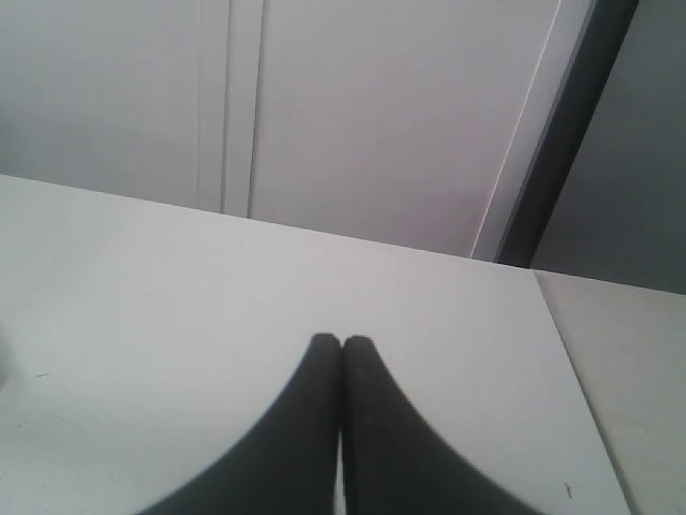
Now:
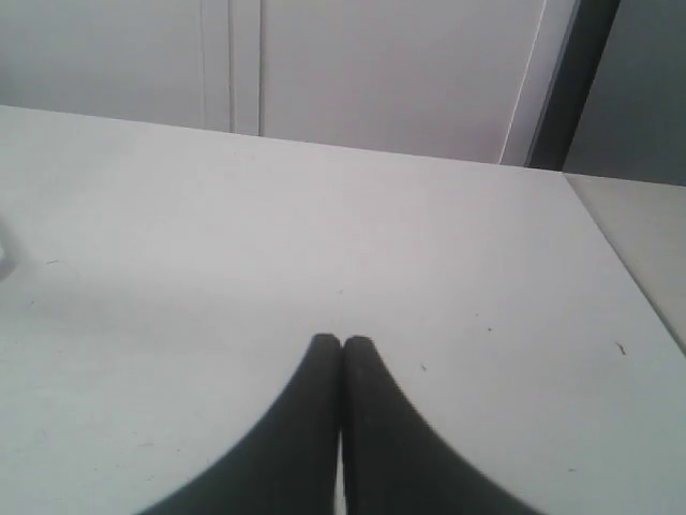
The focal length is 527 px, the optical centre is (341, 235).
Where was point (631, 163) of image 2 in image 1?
[603, 242]
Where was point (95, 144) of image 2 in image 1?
[88, 227]
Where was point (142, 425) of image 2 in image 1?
out of view
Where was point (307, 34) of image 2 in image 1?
[298, 108]
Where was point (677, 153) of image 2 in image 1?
[646, 237]
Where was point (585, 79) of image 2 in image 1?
[562, 164]
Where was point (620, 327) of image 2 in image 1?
[568, 459]
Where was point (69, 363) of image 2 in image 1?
[54, 497]
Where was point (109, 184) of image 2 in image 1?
[99, 277]
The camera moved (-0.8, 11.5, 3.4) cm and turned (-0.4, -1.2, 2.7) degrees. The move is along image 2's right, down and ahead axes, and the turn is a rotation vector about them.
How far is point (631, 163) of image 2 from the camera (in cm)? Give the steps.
In image 1: (603, 242)
Lens distortion: small
Without the rotation = (603, 242) rotated by (0.4, 1.2, -2.7) degrees = (617, 226)
Disparity in y = 226 - 163 = 63 px
Pixels from centre = 226 - 235 = -9 px
Depth = (focal length * move down - pixels from centre * move ahead) / disparity = (527 * 11.5 - (-9) * 3.4) / 63 = (6060.5 - (-30.6)) / 63 = 6091.1 / 63 = 96.7 cm
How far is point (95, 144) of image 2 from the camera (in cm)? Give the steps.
In image 1: (88, 227)
Lens distortion: small
Without the rotation = (88, 227) rotated by (0.4, 1.2, -2.7) degrees = (101, 235)
Disparity in y = 235 - 144 = 91 px
Pixels from centre = 235 - 235 = 0 px
Depth = (focal length * move down - pixels from centre * move ahead) / disparity = (527 * 11.5 - 0 * 3.4) / 91 = (6060.5 - 0) / 91 = 6060.5 / 91 = 66.6 cm
